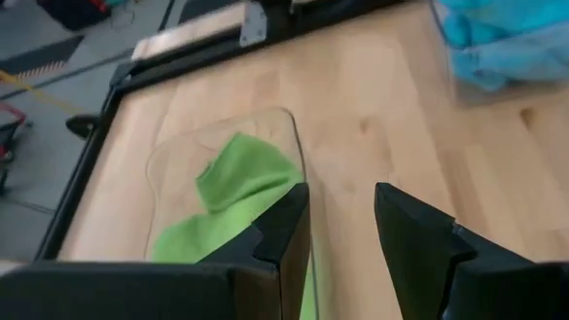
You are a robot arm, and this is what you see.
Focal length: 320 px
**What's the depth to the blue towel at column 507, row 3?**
0.294 m

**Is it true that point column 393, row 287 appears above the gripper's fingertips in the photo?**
No

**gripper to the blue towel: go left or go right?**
Right

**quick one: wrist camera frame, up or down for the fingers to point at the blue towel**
Up

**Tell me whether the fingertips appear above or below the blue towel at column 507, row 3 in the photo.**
Below

